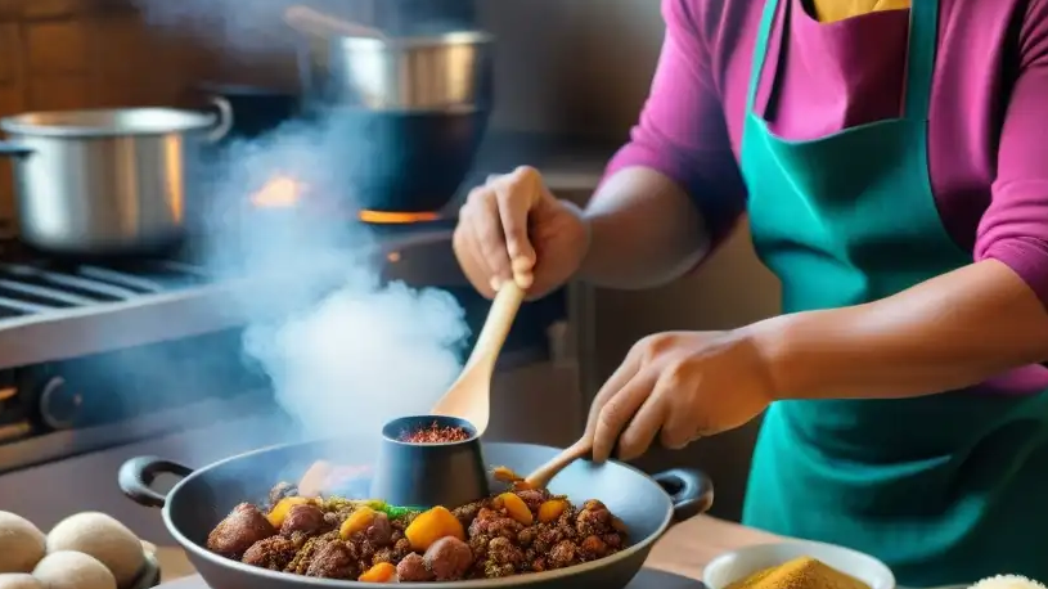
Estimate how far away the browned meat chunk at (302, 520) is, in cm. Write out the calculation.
Opposite edges: (280, 525), (324, 525)
Physical span ≈ 3.4 cm
Span in the image = 324 - 280 = 44 px
Focal length ≈ 1680 px
Depth = focal length × physical span / span in the image = 1680 × 3.4 / 44 = 129.8 cm
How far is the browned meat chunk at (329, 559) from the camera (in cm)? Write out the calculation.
Opposite edges: (306, 571), (358, 571)
Physical span ≈ 3.9 cm
Span in the image = 358 - 306 = 52 px
Depth = focal length × physical span / span in the image = 1680 × 3.9 / 52 = 126.0 cm
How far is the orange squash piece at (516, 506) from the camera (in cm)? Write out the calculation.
Opposite edges: (498, 494), (533, 522)
Physical span ≈ 3.6 cm
Span in the image = √((533 - 498)² + (522 - 494)²) = 45 px
Depth = focal length × physical span / span in the image = 1680 × 3.6 / 45 = 134.4 cm
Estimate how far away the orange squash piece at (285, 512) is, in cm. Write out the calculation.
Opposite edges: (268, 520), (313, 498)
Physical span ≈ 4.0 cm
Span in the image = √((313 - 268)² + (520 - 498)²) = 50 px
Depth = focal length × physical span / span in the image = 1680 × 4.0 / 50 = 134.4 cm
